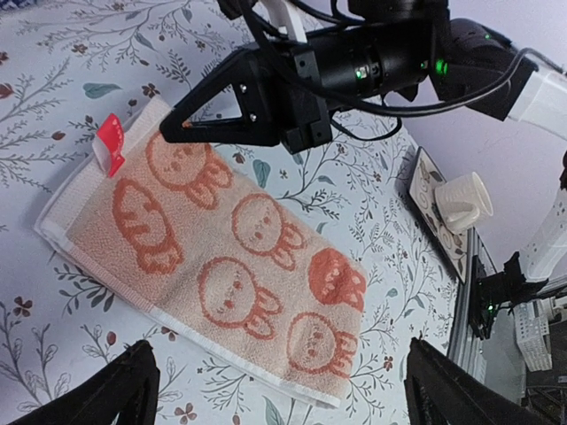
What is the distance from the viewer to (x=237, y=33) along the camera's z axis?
0.35 meters

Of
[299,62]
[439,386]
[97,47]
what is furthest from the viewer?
[97,47]

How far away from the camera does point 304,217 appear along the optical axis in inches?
11.24

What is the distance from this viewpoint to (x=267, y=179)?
276 mm

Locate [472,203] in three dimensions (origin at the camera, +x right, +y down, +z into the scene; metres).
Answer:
(0.328, -0.009, 0.447)

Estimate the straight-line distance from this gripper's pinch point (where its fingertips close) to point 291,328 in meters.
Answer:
0.13

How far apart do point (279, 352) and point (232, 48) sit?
33.2cm

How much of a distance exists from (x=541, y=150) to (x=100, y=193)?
770mm

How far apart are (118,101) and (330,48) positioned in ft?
0.55

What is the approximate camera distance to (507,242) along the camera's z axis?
64.4 cm

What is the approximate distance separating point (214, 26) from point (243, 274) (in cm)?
31.1

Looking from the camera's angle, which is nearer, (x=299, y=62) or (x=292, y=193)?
(x=299, y=62)

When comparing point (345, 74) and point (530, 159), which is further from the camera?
point (530, 159)

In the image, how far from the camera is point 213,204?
8.21 inches

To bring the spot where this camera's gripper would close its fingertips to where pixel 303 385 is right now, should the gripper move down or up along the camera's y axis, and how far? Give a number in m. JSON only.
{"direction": "down", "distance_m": 0.077}

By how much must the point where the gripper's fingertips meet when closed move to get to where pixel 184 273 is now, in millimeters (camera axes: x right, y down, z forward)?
(-61, -11, 86)

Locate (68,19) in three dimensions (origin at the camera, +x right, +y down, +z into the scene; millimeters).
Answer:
(-204, -182, 200)

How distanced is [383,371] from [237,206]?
22.1 centimetres

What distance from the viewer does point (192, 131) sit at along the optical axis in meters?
0.18

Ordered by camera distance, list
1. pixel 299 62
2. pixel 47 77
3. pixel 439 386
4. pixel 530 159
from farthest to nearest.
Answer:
pixel 530 159, pixel 47 77, pixel 299 62, pixel 439 386

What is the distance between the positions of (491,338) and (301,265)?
0.55 m

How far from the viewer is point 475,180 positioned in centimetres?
49.2

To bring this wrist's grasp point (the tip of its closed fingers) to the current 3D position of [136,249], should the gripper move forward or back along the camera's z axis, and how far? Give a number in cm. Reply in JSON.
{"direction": "forward", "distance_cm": 7.2}

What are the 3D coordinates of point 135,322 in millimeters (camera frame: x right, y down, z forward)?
(-87, 69, 158)

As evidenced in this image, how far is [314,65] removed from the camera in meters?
0.15

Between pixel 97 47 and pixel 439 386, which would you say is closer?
pixel 439 386

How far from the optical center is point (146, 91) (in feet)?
0.75
